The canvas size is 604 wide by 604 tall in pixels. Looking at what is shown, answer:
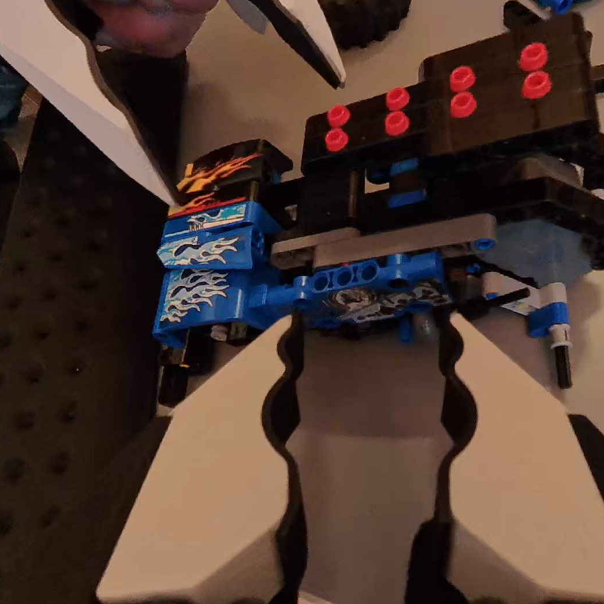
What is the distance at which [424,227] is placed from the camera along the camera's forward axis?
127 millimetres

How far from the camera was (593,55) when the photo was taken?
0.21 metres

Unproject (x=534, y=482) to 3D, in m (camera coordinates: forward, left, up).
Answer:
(0.069, -0.039, -0.030)

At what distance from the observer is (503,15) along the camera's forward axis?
23.4cm

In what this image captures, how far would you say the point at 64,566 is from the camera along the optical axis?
0.07m

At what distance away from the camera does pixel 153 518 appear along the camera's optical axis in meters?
0.07

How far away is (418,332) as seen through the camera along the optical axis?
0.15m

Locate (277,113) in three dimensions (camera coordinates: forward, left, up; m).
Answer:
(0.276, 0.009, 0.099)

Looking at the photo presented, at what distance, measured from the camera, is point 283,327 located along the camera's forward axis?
0.12 m

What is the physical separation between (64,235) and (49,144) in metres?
0.08

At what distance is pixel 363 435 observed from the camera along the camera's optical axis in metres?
0.17

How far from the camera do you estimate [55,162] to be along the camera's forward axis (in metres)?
0.30

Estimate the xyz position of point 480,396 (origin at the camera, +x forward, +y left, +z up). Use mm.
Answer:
(91, -38, -20)
